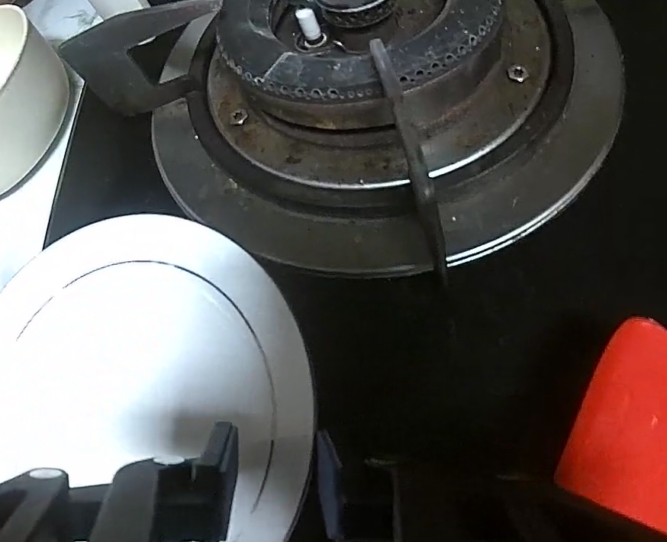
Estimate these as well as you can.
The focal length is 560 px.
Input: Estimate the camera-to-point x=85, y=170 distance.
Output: 24.9 centimetres
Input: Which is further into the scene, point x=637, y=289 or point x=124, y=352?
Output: Point x=124, y=352
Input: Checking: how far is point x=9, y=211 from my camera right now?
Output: 26.2 centimetres
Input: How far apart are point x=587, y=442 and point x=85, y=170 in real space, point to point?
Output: 23.6 centimetres
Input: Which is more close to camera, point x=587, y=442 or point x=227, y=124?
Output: Point x=587, y=442
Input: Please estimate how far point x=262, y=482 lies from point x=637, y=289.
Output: 13.1 centimetres
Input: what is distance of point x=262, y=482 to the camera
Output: 15.4 centimetres
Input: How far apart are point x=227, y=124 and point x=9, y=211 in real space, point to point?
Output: 13.5 centimetres
